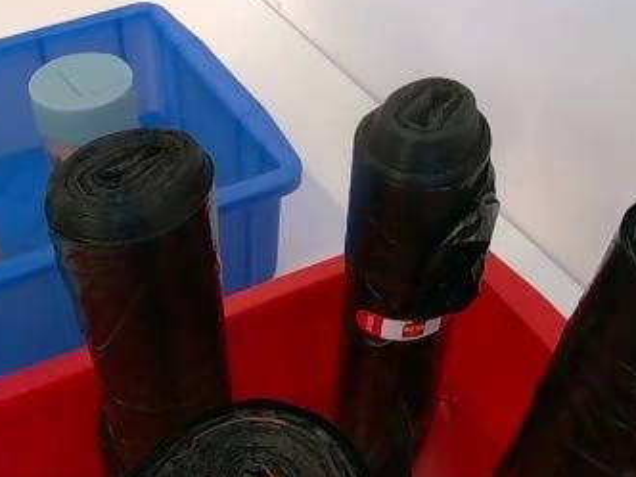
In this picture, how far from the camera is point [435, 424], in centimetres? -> Estimated at 32.5 cm.
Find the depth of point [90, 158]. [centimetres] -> Around 18.7 cm.
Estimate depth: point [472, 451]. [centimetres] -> Around 31.7 cm.
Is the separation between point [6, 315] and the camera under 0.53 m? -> yes
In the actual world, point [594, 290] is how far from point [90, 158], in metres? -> The distance is about 0.130 m.
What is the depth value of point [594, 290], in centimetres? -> I'd say 19.4 cm.
